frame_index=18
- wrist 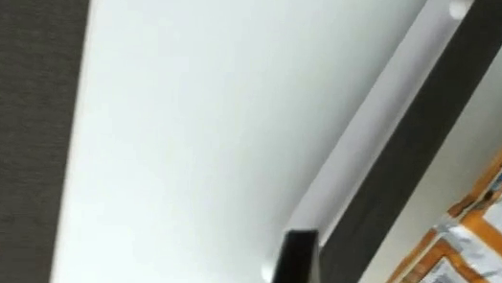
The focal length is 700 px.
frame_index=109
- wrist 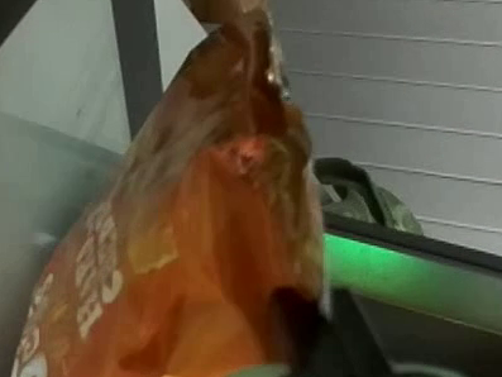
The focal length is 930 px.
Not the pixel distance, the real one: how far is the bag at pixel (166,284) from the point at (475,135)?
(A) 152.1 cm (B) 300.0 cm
(A)
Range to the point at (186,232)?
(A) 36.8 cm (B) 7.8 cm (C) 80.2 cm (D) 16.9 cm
(D)
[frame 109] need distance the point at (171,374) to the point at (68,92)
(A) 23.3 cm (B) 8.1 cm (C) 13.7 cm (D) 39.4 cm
(C)
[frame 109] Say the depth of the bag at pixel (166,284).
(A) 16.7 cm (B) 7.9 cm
(A)
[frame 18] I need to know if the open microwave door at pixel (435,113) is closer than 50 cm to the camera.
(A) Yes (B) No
(A)
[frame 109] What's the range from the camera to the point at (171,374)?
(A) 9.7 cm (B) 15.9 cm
(B)
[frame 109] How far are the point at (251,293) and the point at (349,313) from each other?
1.7 cm
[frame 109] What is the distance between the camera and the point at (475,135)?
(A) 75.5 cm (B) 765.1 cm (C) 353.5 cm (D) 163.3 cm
(D)
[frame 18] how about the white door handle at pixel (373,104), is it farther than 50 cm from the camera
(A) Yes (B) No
(B)
